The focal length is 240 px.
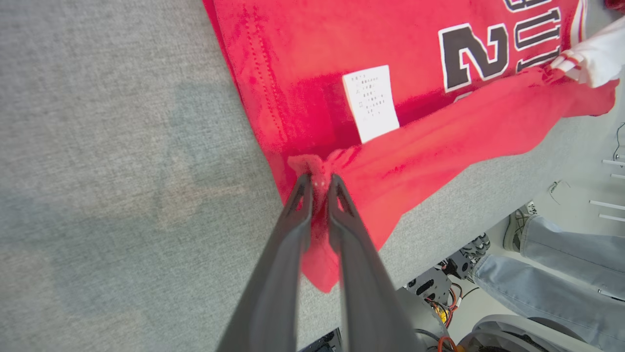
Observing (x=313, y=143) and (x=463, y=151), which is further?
(x=463, y=151)

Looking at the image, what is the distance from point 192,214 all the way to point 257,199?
0.035 m

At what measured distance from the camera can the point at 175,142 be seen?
0.376ft

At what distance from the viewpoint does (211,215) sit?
0.422 ft

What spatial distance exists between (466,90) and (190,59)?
0.649ft

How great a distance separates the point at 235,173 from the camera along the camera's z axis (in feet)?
0.424

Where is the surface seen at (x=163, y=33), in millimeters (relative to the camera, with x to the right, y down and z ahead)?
(-67, -60, 105)

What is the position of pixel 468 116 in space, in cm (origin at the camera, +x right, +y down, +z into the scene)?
(12.4, -4.0, 18.6)

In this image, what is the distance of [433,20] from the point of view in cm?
16.0

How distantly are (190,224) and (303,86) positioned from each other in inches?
3.88

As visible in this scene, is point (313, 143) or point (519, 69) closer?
point (313, 143)

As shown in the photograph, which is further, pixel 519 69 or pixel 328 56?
pixel 519 69

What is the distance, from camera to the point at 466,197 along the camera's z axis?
0.233 meters

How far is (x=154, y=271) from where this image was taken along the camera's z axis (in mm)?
123

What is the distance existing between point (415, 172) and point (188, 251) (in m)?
0.157

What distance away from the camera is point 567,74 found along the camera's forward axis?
21.4cm

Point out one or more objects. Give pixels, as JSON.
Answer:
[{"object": "hem", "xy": [312, 166]}]

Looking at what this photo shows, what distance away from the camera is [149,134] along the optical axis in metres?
0.109
